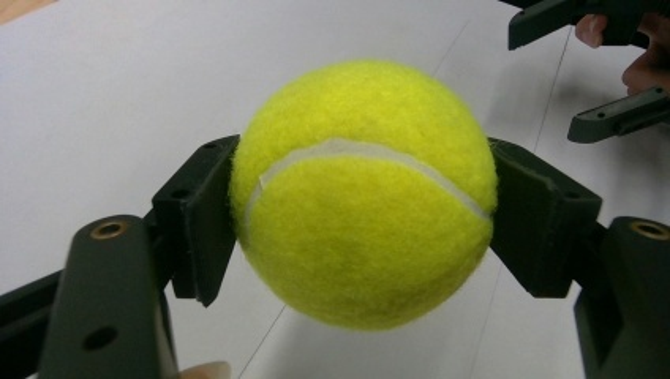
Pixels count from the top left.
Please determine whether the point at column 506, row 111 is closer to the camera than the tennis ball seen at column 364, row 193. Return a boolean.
false
